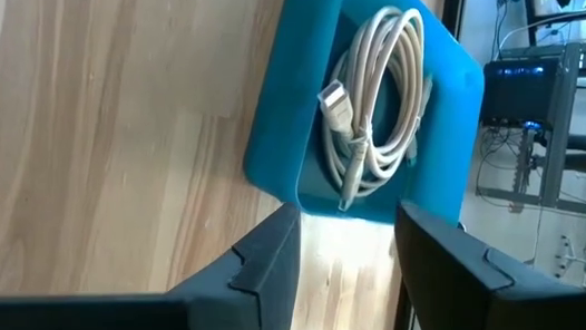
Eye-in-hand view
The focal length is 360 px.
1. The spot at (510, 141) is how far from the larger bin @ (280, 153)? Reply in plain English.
Taking depth into account, the larger bin @ (280, 153) and the spot at (510, 141) are 3.09 meters apart.
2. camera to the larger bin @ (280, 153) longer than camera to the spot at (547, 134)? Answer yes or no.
no
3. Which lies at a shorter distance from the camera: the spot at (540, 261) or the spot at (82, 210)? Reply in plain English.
Comparing the spot at (540, 261) and the spot at (82, 210), the smaller distance from the camera belongs to the spot at (82, 210).
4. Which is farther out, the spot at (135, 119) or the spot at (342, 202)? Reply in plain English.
Of the two, the spot at (135, 119) and the spot at (342, 202), the farther is the spot at (342, 202).
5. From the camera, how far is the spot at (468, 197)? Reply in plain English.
From the look of it, the spot at (468, 197) is 2.65 meters from the camera.
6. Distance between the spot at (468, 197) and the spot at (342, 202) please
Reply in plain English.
From the spot at (468, 197) to the spot at (342, 202) it is 2.70 meters.
